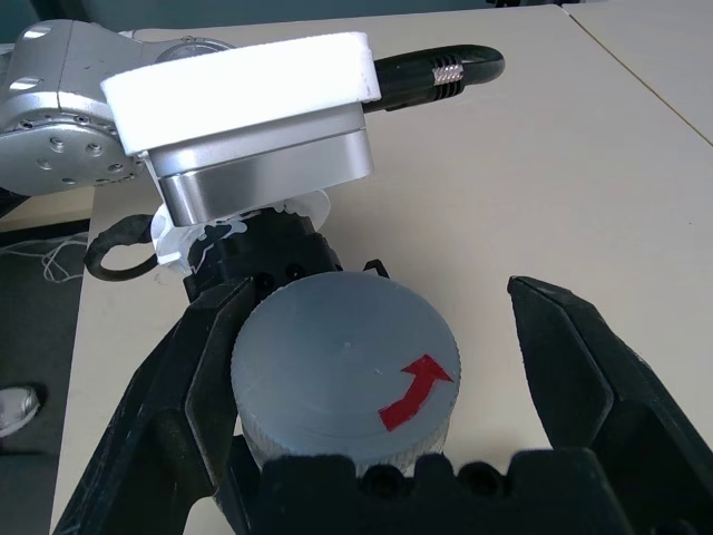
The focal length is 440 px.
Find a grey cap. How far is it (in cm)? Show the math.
Pixel: (348, 362)
Opposite edges: (232, 361), (459, 381)
Span in pixels = sqrt((459 - 232)^2 + (381 - 361)^2) = 228 px
Actual span ≈ 4.7 cm
Depth = focal length * actual span / span in pixels = 440 * 4.7 / 228 = 9.1 cm
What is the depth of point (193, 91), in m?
0.09
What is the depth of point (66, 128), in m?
0.14
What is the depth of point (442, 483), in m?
0.06
